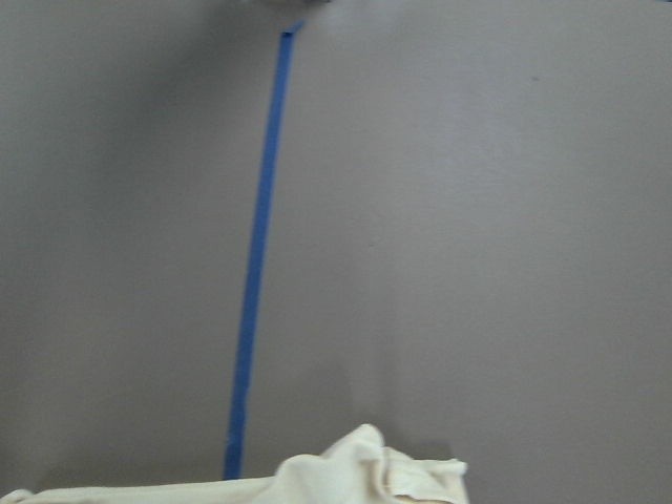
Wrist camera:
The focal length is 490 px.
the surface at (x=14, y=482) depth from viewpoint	10.6 inches
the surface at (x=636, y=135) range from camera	13.3 inches
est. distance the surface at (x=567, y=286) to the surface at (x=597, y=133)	4.5 inches
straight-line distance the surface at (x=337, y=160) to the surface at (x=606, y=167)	7.2 inches
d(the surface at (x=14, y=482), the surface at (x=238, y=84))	11.1 inches
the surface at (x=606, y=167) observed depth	13.0 inches
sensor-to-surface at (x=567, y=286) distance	12.1 inches
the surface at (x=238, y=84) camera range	13.5 inches
